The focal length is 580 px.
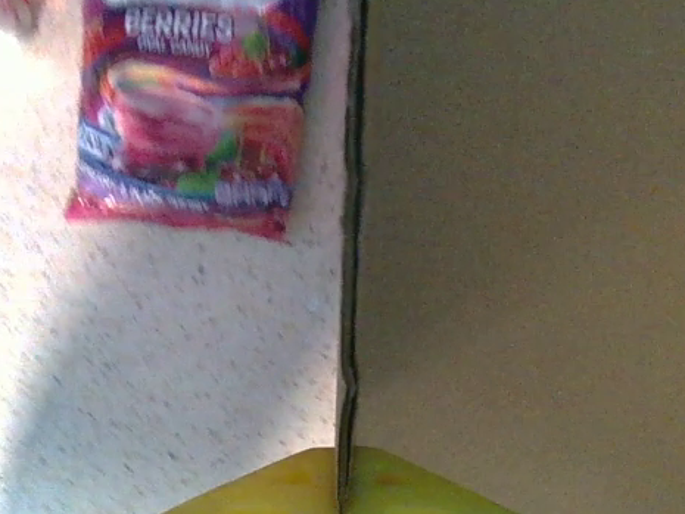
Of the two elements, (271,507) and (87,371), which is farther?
(87,371)

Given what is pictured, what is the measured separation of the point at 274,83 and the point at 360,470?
8.92 inches

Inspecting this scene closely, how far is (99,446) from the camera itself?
32.0cm

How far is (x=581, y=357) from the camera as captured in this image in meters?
0.236

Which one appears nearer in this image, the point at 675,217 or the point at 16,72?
the point at 675,217

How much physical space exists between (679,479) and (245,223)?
9.14 inches

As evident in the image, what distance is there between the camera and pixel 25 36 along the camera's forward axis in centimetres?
31.1

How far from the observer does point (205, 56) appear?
0.881ft

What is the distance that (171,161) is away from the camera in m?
0.271

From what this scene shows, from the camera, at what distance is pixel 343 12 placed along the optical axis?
297 mm

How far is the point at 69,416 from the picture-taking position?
0.322m

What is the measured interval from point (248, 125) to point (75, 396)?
0.184 m

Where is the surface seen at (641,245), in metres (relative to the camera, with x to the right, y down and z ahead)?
(0.119, -0.005, 0.228)

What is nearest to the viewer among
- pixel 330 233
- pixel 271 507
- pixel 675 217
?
pixel 271 507

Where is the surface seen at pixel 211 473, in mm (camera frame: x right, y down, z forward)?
(-72, 120, 312)

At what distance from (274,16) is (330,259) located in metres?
0.121

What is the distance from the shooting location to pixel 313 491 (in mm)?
74

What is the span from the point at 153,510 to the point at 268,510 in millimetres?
289

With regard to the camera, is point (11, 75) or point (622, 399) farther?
point (11, 75)

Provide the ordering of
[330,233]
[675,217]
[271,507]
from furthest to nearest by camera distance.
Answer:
[330,233] → [675,217] → [271,507]

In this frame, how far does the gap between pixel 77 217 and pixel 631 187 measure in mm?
262

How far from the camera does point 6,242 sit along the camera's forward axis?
1.063 ft

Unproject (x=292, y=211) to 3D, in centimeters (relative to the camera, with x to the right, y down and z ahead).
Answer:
(-2.6, -2.4, 30.3)
